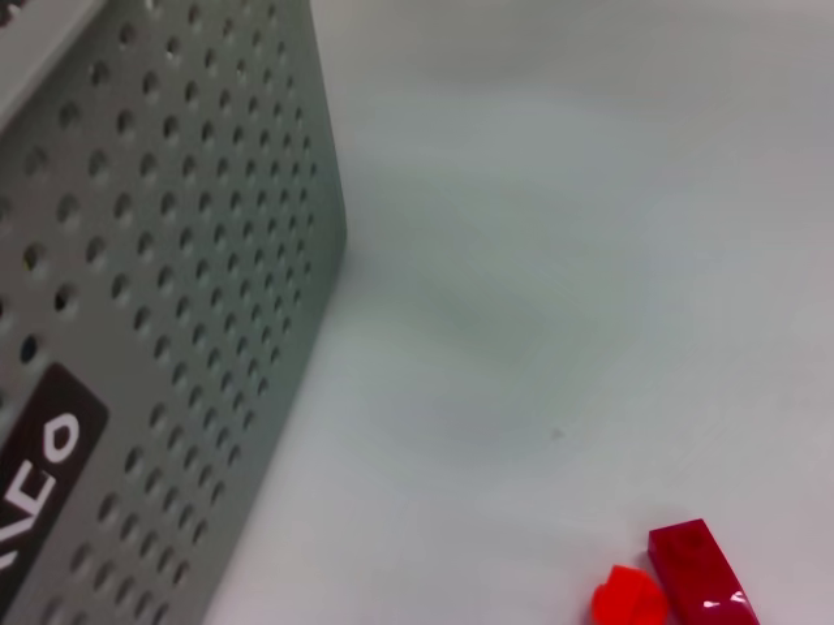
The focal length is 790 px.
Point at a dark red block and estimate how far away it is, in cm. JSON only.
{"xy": [704, 573], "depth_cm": 20.1}
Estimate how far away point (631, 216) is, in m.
0.285
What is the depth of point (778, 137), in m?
0.300
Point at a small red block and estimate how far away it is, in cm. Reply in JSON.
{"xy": [628, 603], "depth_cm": 19.8}
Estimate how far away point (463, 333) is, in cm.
26.3
